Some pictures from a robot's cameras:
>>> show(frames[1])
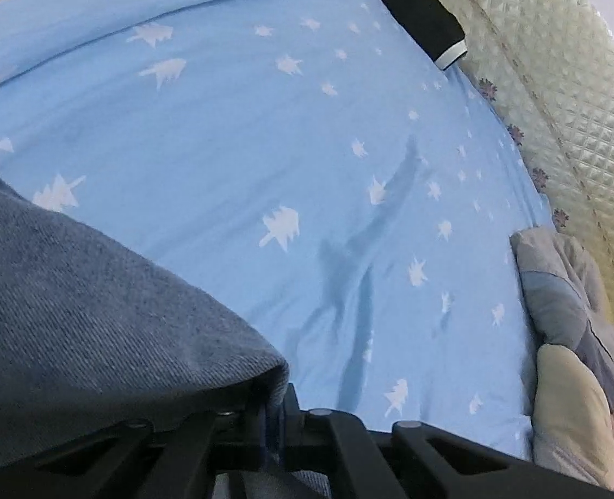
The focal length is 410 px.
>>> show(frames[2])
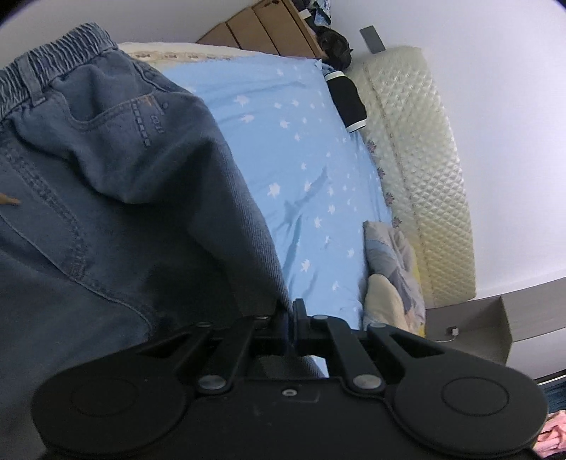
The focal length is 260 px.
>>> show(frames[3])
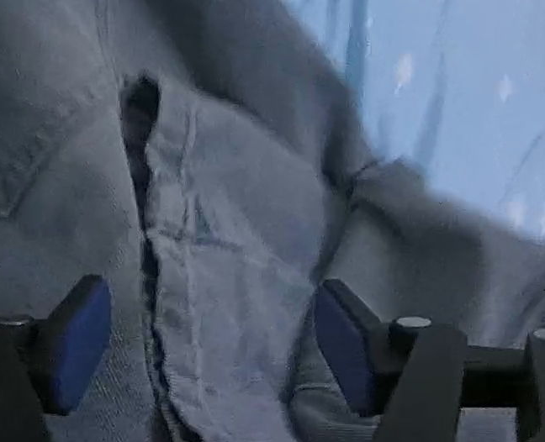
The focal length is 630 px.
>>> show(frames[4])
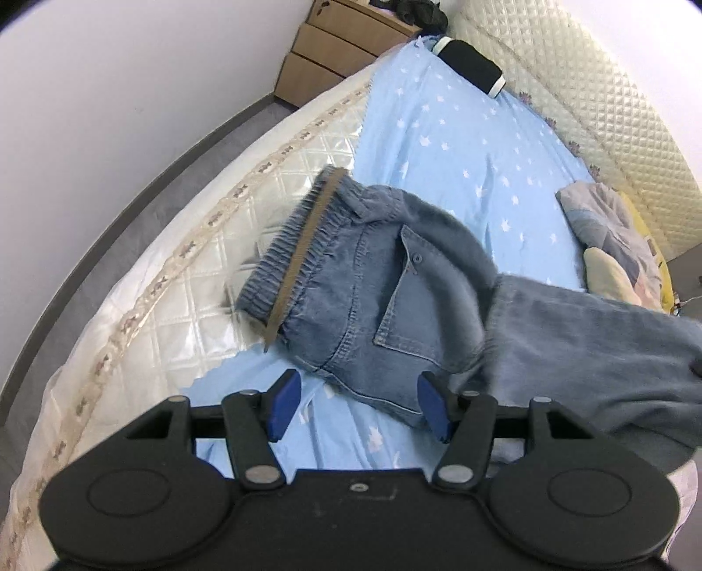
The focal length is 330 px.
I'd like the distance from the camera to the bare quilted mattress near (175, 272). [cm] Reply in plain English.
About 32.0 cm.

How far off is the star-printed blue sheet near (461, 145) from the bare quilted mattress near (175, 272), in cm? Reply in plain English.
Roughly 65.6 cm in a straight line.

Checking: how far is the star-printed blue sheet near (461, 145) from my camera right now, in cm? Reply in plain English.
Its depth is about 67.8 cm.

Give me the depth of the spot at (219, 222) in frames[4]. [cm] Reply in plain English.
Around 36.6 cm.

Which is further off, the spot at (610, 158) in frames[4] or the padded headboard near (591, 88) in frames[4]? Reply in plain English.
The farther one is the spot at (610, 158) in frames[4].

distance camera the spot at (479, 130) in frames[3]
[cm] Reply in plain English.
48.9 cm or so.

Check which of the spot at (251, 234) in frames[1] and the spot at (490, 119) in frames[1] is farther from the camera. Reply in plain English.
The spot at (490, 119) in frames[1] is the farther one.

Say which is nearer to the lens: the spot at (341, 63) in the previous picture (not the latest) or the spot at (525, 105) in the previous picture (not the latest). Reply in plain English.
the spot at (341, 63) in the previous picture (not the latest)

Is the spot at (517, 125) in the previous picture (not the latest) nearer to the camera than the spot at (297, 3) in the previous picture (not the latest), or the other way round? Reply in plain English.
The closer one is the spot at (297, 3) in the previous picture (not the latest).

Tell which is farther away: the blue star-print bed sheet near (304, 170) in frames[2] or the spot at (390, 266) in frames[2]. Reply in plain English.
Looks like the spot at (390, 266) in frames[2].

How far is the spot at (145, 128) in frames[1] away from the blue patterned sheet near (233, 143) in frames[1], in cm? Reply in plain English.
About 6.6 cm.

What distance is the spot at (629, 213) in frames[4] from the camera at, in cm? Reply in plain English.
Close to 97.7 cm.

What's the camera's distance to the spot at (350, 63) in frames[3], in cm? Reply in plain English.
Its depth is about 40.2 cm.

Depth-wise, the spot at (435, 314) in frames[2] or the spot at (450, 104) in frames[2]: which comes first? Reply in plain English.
That would be the spot at (450, 104) in frames[2].

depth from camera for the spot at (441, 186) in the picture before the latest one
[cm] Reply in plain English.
It's about 44.0 cm away.

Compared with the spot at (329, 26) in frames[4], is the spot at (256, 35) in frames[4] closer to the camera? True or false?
true

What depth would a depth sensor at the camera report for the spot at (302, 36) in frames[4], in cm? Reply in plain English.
About 96.4 cm.

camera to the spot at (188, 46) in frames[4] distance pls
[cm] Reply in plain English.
It's 55.2 cm away.

